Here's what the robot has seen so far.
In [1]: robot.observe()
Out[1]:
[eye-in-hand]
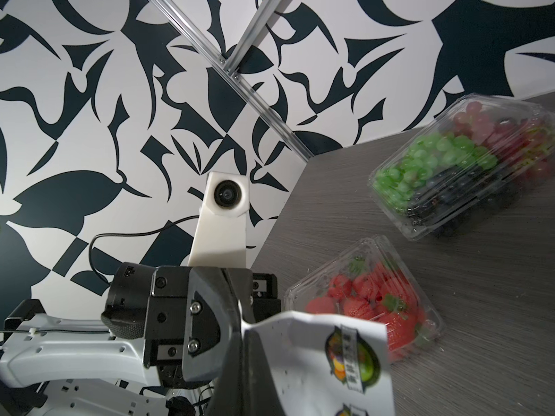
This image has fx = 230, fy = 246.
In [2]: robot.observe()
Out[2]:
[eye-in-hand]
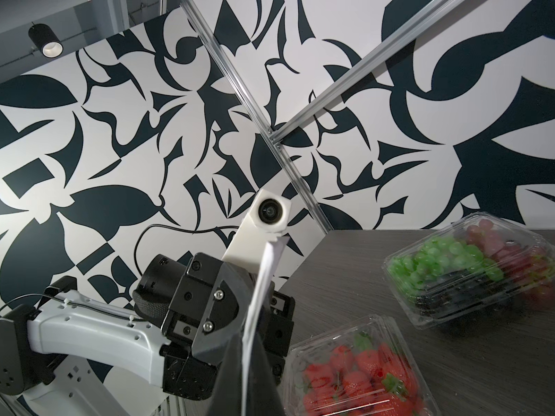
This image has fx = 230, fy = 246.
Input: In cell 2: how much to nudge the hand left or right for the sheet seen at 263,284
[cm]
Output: Best guess: 0.5 cm to the right.
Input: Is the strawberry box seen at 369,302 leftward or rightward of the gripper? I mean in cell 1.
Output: For the strawberry box seen at 369,302, it's right.
